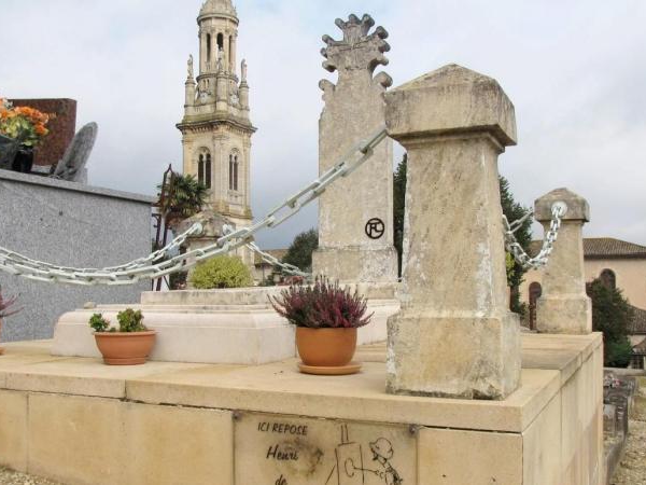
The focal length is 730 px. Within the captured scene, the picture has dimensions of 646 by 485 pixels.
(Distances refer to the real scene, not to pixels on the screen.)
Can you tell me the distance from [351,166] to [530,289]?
6074 centimetres

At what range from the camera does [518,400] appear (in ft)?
11.1

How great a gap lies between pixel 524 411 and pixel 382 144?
20.5ft

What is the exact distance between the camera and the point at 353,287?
843cm

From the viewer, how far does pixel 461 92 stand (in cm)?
366

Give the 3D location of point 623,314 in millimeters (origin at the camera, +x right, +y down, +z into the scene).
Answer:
(20963, 4988, 50939)

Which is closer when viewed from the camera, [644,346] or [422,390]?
[422,390]

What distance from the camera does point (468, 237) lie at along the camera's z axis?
3.66 m

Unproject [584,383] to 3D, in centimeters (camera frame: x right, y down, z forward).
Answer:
(215, 116, 602)

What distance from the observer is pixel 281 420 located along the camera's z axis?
12.1 feet

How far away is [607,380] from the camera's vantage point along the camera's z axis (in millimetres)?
16279

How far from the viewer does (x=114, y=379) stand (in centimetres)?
427

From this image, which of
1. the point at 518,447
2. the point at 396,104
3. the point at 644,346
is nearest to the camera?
the point at 518,447

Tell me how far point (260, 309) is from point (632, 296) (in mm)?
64799

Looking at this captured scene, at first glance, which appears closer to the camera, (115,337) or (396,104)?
(396,104)

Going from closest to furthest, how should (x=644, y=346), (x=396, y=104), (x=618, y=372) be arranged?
(x=396, y=104) → (x=618, y=372) → (x=644, y=346)

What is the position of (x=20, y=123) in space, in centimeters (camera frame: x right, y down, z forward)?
(-351, -138, 841)

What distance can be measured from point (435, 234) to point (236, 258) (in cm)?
549

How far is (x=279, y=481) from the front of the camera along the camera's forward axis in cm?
371

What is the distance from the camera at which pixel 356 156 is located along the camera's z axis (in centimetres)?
964

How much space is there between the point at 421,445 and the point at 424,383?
353 millimetres

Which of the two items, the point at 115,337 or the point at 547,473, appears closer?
the point at 547,473

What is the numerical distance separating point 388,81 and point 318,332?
571 cm
